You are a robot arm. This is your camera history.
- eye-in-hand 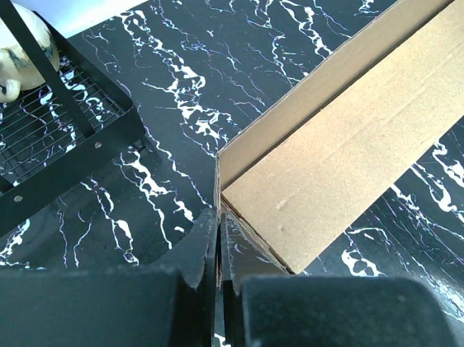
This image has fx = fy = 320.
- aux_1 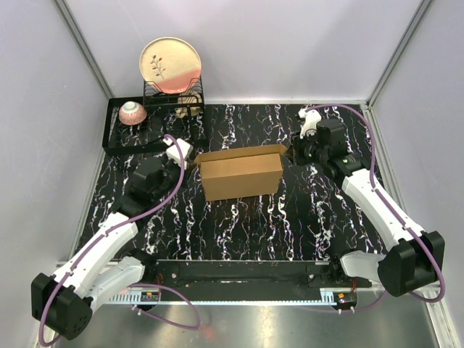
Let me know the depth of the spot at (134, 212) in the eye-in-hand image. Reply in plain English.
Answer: The estimated depth of the spot at (134, 212) in the eye-in-hand image from the camera is 0.374 meters.
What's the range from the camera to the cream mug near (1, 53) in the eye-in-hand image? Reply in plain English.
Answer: The z-distance from the camera to the cream mug near (1, 53) in the eye-in-hand image is 0.386 meters.
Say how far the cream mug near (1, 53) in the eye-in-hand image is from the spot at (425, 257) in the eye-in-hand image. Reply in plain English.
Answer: The cream mug near (1, 53) in the eye-in-hand image and the spot at (425, 257) in the eye-in-hand image are 0.543 meters apart.
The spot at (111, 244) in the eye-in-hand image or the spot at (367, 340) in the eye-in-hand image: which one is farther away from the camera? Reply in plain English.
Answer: Seen from the camera, of the spot at (111, 244) in the eye-in-hand image and the spot at (367, 340) in the eye-in-hand image the further one is the spot at (111, 244) in the eye-in-hand image.
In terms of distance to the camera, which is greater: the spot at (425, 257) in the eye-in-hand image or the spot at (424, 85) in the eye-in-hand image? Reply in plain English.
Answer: Comparing the spot at (424, 85) in the eye-in-hand image and the spot at (425, 257) in the eye-in-hand image, the more distant object is the spot at (425, 257) in the eye-in-hand image.
